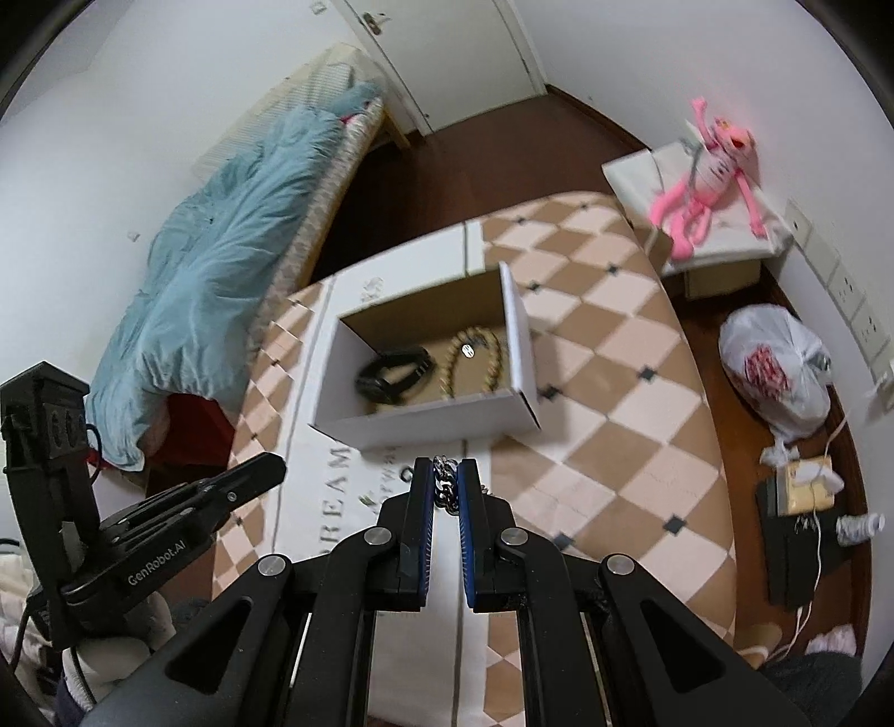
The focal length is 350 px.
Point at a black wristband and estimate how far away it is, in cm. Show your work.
Position in the image: (370, 385)
Edges: (366, 399), (421, 346)
Size in pixels = √((421 − 366)² + (399 − 346)²) = 76 px
Physical size ≈ 7.6 cm
Distance from the camera = focal length × physical size ÷ size in pixels = 350 × 7.6 ÷ 76 = 35.0 cm
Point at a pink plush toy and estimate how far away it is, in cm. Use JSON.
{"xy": [699, 190], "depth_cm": 52.3}
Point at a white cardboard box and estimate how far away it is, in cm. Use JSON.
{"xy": [429, 316], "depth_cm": 32.7}
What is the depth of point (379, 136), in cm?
191.4
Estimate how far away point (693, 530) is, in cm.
17.3
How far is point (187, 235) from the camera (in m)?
1.38
